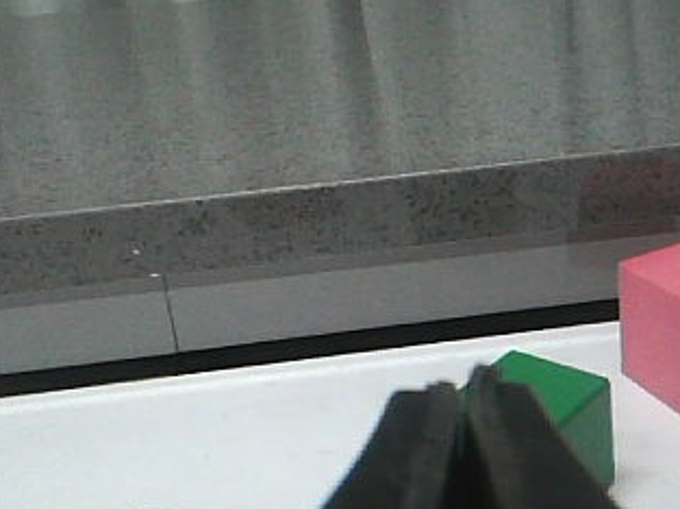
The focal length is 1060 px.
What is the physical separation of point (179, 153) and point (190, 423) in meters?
0.161

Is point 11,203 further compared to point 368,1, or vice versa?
point 368,1

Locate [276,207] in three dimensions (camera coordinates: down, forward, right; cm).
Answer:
(-2.3, 53.2, -3.1)

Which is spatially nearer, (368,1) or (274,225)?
(274,225)

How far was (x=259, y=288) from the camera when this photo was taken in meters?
0.563

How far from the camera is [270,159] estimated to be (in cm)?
57.5

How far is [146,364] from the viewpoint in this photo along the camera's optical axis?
1.920 feet

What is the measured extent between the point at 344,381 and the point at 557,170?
15.0 cm

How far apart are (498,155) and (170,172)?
6.86 inches

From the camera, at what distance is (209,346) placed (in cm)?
58.0

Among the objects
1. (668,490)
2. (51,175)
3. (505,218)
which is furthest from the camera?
(51,175)

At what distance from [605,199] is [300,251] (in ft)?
0.512

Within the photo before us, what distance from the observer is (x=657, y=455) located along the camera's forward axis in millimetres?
448

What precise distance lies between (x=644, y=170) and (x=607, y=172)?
19mm

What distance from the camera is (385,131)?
60.2cm

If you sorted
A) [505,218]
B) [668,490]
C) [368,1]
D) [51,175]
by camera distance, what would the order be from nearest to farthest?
[668,490]
[505,218]
[51,175]
[368,1]

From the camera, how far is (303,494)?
462 mm

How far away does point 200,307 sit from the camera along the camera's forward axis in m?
0.568

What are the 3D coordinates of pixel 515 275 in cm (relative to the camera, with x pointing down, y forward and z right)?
(1.1, 55.7, 9.3)

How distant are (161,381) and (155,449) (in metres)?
0.063

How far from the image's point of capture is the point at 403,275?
1.840 feet

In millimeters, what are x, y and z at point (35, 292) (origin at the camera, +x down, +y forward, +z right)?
(18, 556, -150)
